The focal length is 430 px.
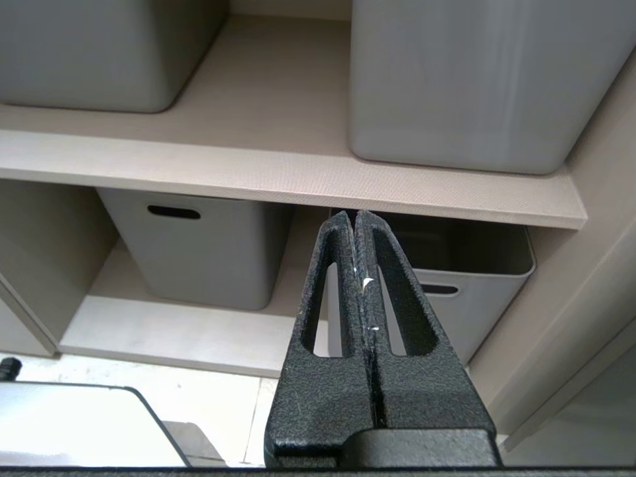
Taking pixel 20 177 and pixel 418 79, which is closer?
pixel 418 79

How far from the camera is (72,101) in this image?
19.44 inches

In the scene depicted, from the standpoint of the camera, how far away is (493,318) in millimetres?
566

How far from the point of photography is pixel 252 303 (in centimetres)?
76.4

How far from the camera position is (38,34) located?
43.1 centimetres

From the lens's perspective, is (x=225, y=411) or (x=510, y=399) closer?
(x=510, y=399)

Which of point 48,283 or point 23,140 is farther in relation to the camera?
point 48,283

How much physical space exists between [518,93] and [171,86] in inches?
14.48

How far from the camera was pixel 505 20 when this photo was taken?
12.57 inches

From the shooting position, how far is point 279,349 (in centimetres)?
75.4

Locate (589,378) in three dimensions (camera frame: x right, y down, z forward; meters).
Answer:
(0.323, 0.167, 0.510)

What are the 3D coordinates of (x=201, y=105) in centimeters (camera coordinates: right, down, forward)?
(-14.1, -16.0, 51.9)

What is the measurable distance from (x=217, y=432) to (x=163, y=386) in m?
0.127

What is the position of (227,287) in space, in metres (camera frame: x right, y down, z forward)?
(-0.154, 0.083, 0.729)

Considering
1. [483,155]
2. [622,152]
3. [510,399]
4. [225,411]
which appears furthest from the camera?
[225,411]

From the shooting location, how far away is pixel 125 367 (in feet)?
2.465

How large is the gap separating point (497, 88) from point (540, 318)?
0.275m

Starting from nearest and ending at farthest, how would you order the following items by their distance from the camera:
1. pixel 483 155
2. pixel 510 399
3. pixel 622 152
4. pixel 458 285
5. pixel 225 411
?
1. pixel 622 152
2. pixel 483 155
3. pixel 458 285
4. pixel 510 399
5. pixel 225 411

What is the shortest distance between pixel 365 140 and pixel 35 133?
0.367 meters

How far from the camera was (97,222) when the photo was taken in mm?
784

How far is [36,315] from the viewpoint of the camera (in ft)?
2.149

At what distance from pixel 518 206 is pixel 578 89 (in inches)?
4.40

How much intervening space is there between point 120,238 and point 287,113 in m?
0.521
